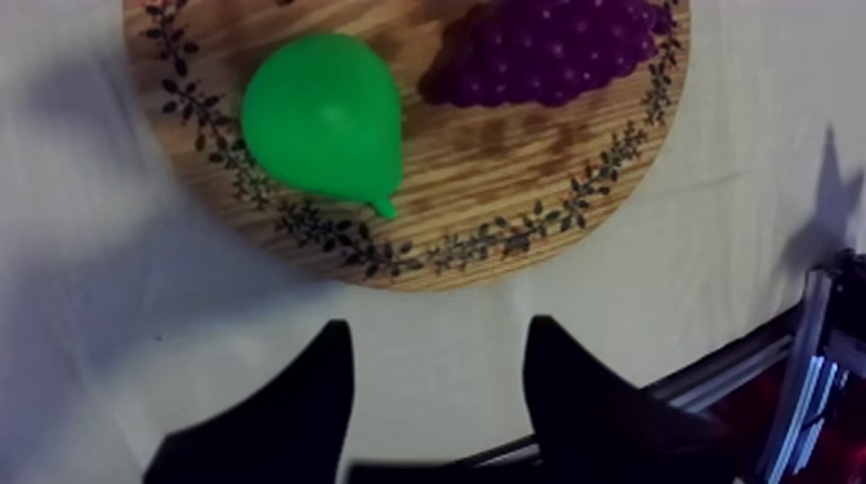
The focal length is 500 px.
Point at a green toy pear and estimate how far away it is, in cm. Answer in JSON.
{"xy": [320, 119], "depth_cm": 20.1}
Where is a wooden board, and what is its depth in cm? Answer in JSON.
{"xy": [525, 171], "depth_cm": 27.7}
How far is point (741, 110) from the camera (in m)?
0.320
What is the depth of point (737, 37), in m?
0.307
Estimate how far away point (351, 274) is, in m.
0.268
